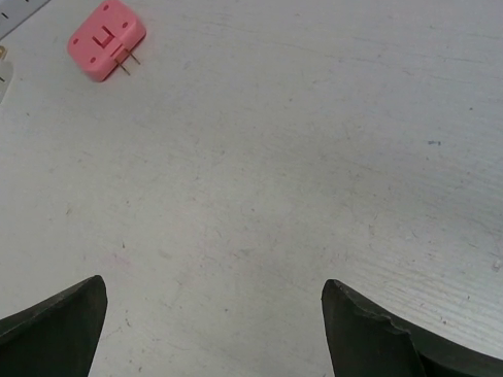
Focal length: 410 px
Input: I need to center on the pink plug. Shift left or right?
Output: left
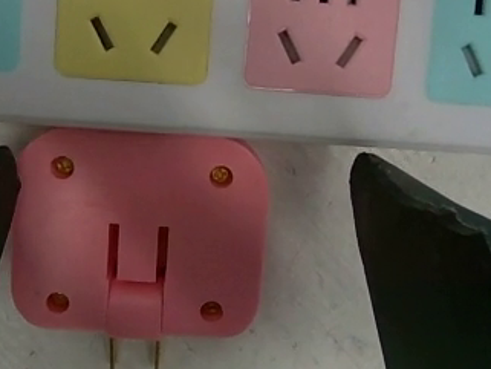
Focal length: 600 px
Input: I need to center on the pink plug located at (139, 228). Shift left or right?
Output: left
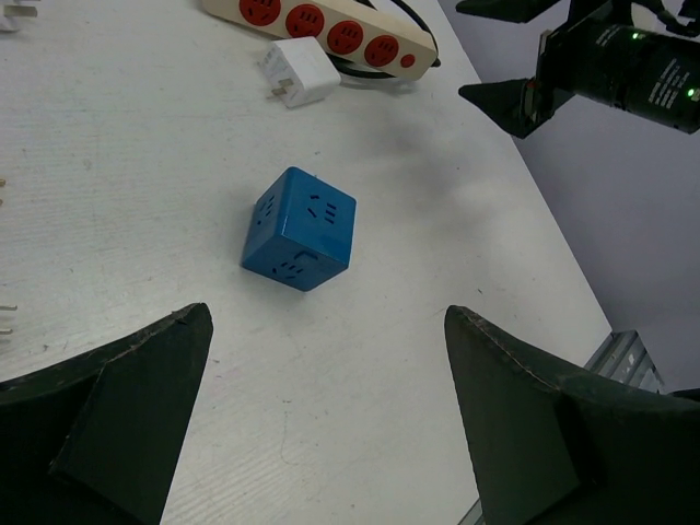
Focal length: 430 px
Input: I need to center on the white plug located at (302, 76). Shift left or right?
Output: left
